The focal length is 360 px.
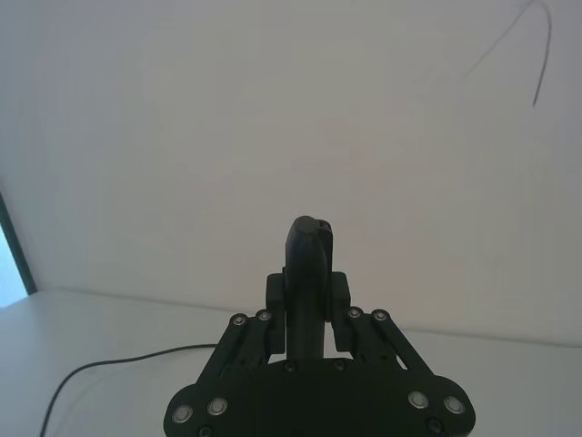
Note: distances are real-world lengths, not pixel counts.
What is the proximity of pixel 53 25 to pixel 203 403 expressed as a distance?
72.3 cm

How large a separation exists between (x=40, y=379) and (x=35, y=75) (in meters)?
0.521

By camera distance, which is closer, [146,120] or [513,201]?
[513,201]

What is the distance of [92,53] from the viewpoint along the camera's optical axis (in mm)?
585

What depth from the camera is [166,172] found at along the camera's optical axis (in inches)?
24.26

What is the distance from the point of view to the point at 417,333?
0.531 metres

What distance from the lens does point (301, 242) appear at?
0.153 m

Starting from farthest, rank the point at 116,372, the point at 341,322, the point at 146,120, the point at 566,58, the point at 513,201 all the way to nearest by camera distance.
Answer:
the point at 146,120
the point at 116,372
the point at 513,201
the point at 566,58
the point at 341,322

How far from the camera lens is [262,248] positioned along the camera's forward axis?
59.9 centimetres

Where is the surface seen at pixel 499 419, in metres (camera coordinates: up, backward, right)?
(-0.210, -0.369, 0.216)

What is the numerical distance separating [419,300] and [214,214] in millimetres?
357

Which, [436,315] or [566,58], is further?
[436,315]

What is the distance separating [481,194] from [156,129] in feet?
1.644

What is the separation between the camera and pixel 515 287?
47.5cm

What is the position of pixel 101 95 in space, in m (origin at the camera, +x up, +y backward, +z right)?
(0.212, -0.608, -0.328)

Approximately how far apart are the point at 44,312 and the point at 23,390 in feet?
0.779

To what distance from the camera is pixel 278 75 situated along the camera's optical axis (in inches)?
19.36

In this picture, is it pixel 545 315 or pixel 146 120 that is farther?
pixel 146 120

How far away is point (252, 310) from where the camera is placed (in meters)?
0.657

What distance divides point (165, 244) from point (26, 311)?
0.323 meters

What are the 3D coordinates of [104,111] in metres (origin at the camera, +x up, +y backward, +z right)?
(0.187, -0.618, -0.329)

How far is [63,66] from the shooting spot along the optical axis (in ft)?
2.017

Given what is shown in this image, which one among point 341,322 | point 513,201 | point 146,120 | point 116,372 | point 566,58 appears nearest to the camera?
point 341,322
